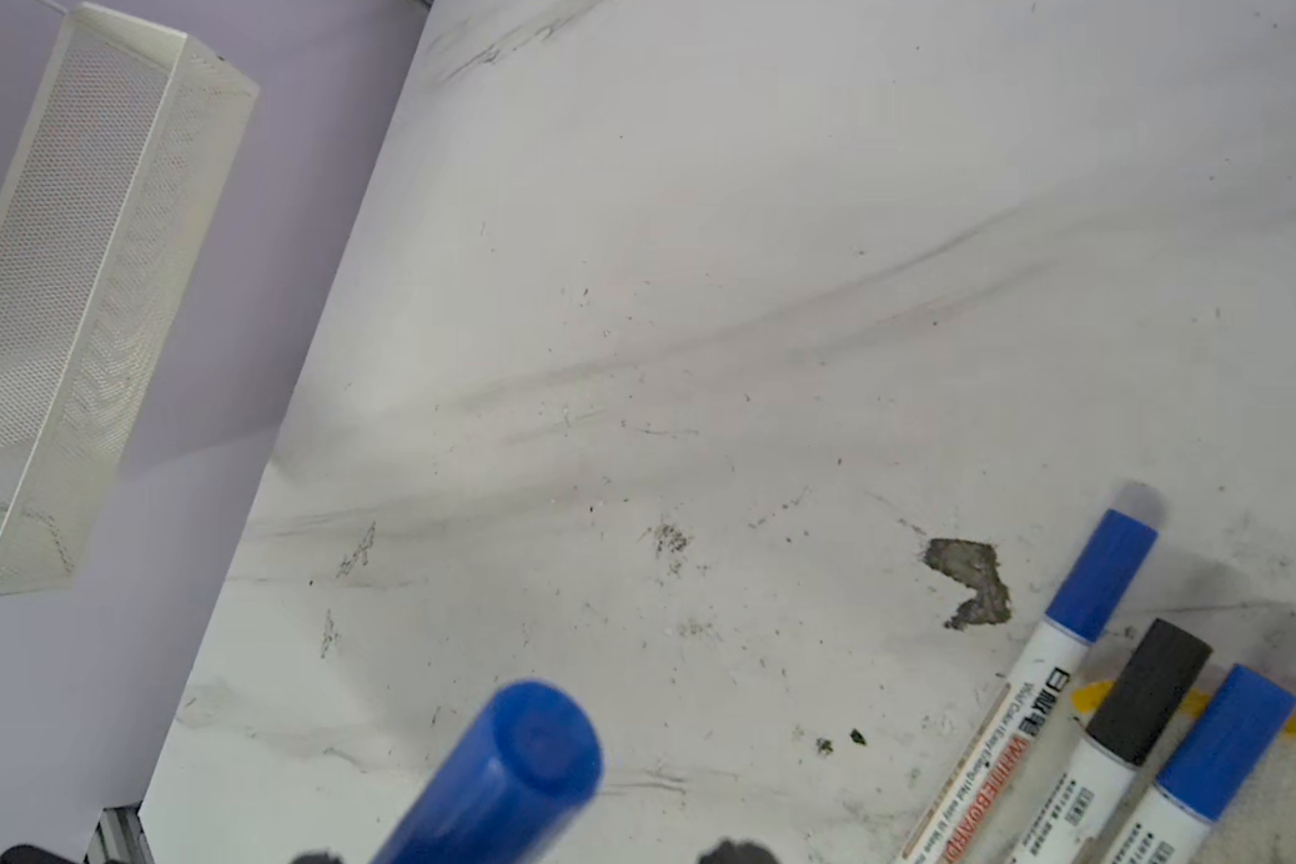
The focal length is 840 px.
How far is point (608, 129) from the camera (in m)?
0.463
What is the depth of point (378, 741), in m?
0.478
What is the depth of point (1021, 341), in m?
0.277
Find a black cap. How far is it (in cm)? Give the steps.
Position in the image: (1166, 662)
Opposite edges: (1110, 752), (1185, 632)
Apparent size = sqrt((1185 - 1110)^2 + (752 - 632)^2) = 142 px
Actual size: about 3.4 cm
Distance from the camera = focal length * actual size / apparent size = 840 * 3.4 / 142 = 20.1 cm
